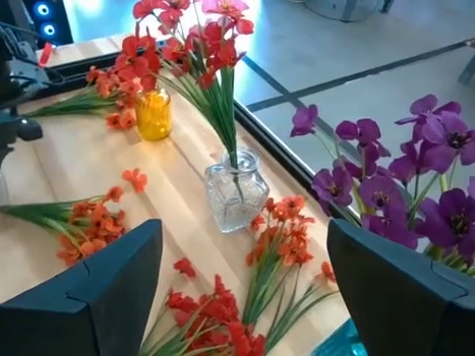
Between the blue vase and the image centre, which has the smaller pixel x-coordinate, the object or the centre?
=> the centre
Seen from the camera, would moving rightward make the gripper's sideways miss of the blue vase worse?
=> no
